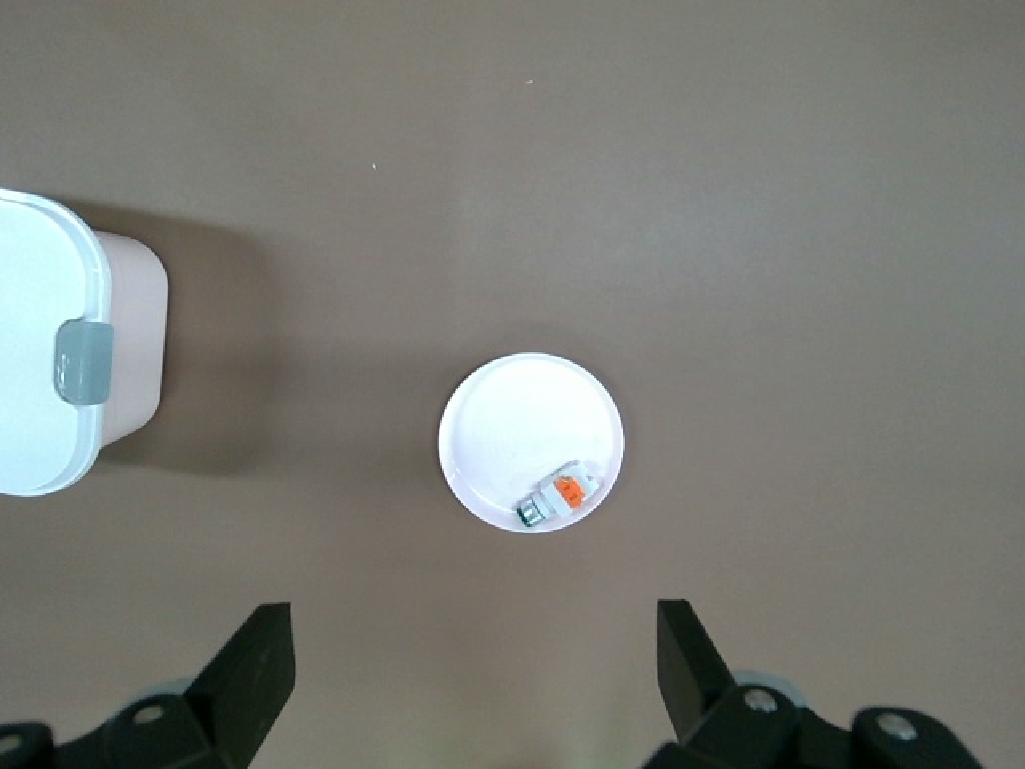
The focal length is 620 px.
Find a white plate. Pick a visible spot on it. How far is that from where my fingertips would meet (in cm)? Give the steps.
Where the fingertips would meet: at (475, 612), depth ≈ 16.4 cm
White plate: at (489, 422), depth ≈ 62.5 cm
Forward = object depth - fingertip depth = 62.5 - 16.4 = 46.1 cm
Right of the fingertips ≈ -1.6 cm
Down from the fingertips ≈ -2.5 cm
Total distance = √(forward² + right² + down²) = √(46.1² + (-1.6)² + (-2.5)²) = 46.2 cm
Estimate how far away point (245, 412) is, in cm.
63.7
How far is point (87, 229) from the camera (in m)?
0.469
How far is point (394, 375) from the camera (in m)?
0.628
